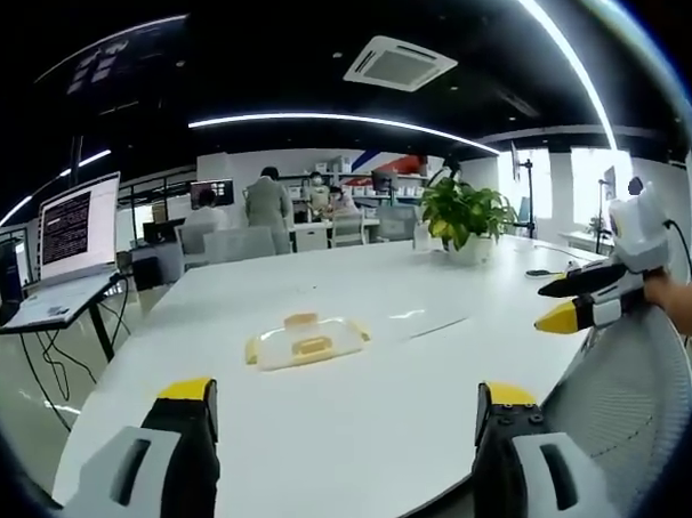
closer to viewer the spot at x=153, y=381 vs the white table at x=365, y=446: white table at x=365, y=446
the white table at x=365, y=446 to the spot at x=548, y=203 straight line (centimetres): 581.4
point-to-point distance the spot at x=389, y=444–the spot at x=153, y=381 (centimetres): 35.6
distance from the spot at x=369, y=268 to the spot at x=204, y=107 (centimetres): 394.9
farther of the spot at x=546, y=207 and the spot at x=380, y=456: spot at x=546, y=207
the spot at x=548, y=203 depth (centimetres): 374.9
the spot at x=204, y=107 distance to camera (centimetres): 282.6
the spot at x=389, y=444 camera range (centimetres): 18.6
